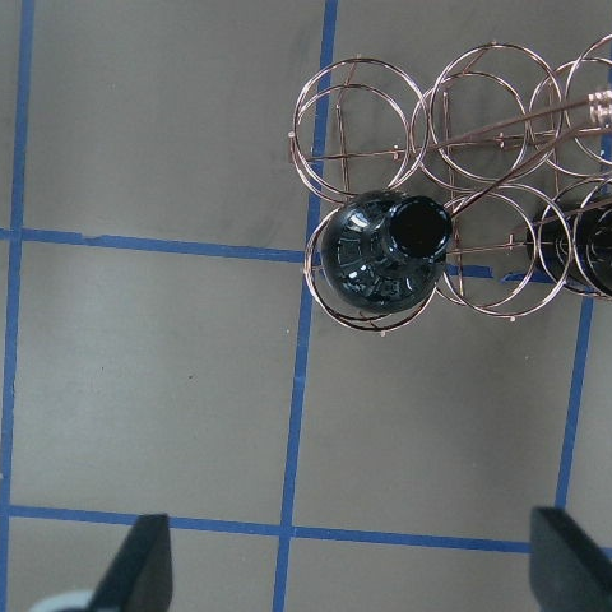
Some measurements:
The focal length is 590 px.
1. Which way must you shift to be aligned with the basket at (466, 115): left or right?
Right
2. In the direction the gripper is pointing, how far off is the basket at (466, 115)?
About 34.0 cm
